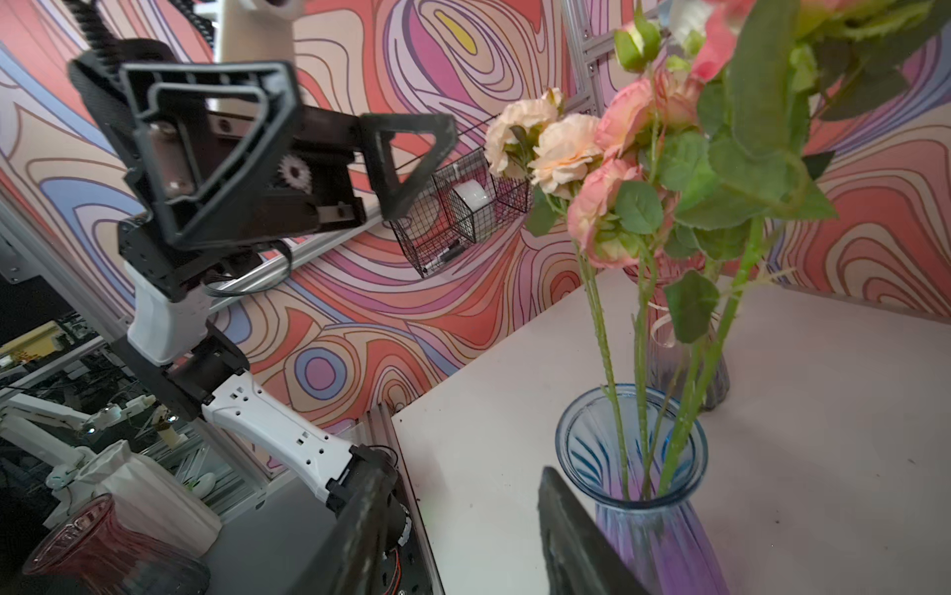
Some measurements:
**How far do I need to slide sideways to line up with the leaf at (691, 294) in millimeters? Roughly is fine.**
112mm to the right

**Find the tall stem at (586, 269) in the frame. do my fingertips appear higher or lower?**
Lower

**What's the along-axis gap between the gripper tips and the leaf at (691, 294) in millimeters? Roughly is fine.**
About 76mm

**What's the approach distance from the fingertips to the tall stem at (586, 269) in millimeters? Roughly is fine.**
About 206mm

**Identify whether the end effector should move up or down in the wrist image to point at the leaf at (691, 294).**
Up

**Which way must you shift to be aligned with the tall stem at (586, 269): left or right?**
Right

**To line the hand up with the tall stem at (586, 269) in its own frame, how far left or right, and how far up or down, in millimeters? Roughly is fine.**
117mm to the right, 23mm down

